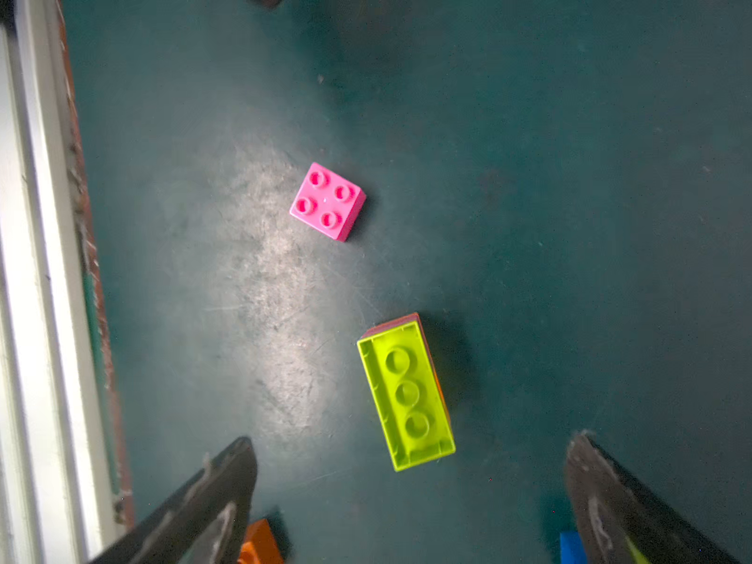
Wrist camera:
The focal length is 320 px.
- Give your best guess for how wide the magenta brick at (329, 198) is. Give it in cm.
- 3.6 centimeters, roughly.
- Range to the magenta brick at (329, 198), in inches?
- That's 7.4 inches.
